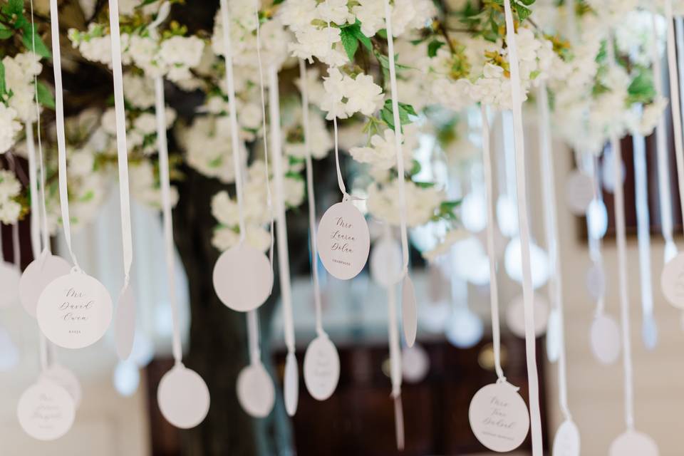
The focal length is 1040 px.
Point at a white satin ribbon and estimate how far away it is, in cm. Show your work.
Location: (620, 263)
Endpoints: (609, 35), (629, 428)
Apparent size = √((629 - 609)² + (428 - 35)²) = 394 px
True size ≈ 39.4 cm
Distance = focal length × true size / apparent size = 1040 × 39.4 / 394 = 104.0 cm
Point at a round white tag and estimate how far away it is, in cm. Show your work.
Location: (74, 311)
Endpoints: (45, 336), (102, 284)
Apparent size = √((102 - 45)² + (336 - 284)²) = 77 px
True size ≈ 6.2 cm
Distance = focal length × true size / apparent size = 1040 × 6.2 / 77 = 83.7 cm
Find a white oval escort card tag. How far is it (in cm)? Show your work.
Location: (343, 240)
Endpoints: (342, 201), (345, 279)
Apparent size = √((345 - 342)² + (279 - 201)²) = 78 px
True size ≈ 6.3 cm
Distance = focal length × true size / apparent size = 1040 × 6.3 / 78 = 84.0 cm
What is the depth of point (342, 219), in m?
0.847
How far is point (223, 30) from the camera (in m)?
0.935
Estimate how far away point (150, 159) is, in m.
1.164
